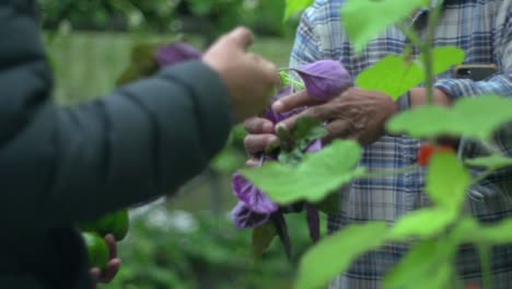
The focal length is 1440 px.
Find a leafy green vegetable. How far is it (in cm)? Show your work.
Location: (309, 174)
Endpoints: (258, 187), (360, 157)
Apparent size = sqrt((360 - 258)^2 + (187 - 157)^2) = 106 px
Actual size ≈ 11.5 cm
Depth = focal length * actual size / apparent size = 1440 * 11.5 / 106 = 156.2 cm
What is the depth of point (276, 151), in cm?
183.2
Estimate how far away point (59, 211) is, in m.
1.466
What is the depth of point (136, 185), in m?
1.490
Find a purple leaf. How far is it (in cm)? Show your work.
Location: (325, 79)
Endpoints: (293, 69), (352, 82)
Apparent size = sqrt((352 - 293)^2 + (82 - 69)^2) = 60 px
Actual size ≈ 7.6 cm
Depth = focal length * actual size / apparent size = 1440 * 7.6 / 60 = 182.4 cm
